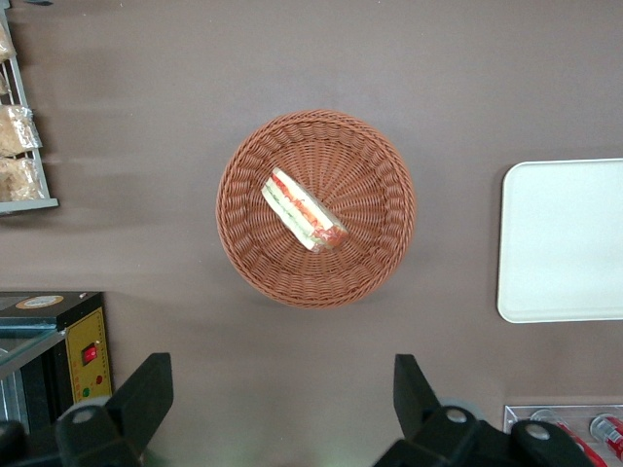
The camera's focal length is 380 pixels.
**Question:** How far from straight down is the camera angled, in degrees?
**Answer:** about 9°

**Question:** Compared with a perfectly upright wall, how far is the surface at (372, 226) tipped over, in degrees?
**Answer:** about 83°

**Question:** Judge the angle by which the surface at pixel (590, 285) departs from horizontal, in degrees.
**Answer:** about 1°

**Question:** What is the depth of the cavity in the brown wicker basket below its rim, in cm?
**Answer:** about 4.4 centimetres

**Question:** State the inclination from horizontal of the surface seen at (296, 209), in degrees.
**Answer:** about 42°

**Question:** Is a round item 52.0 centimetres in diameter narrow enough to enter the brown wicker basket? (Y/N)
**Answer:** N

